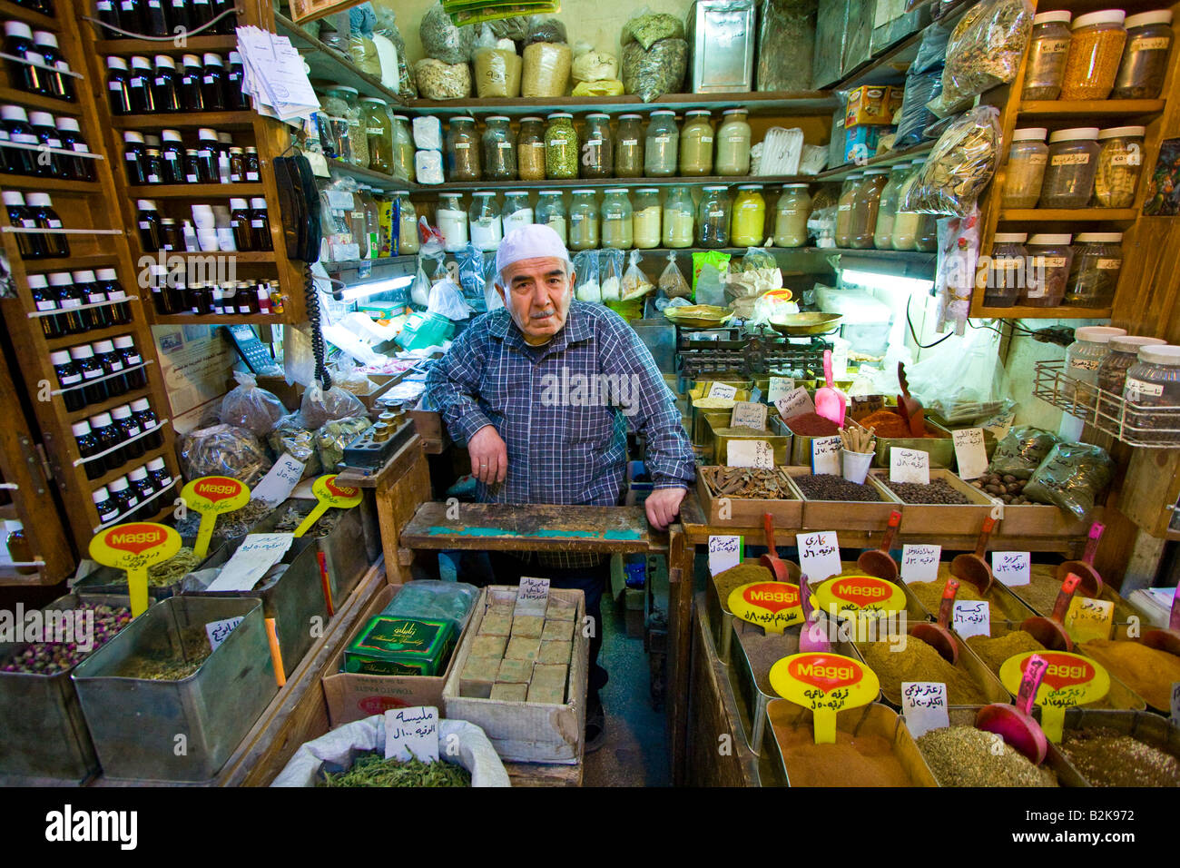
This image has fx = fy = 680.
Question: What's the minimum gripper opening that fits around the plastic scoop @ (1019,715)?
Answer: 0.1 meters

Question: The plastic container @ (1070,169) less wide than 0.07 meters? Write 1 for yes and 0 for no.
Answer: 0

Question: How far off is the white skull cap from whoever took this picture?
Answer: 1.8 meters

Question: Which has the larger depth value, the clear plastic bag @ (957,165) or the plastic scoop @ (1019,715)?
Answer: the clear plastic bag

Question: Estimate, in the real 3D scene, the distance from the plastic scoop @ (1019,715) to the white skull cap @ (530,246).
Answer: 1.5 meters

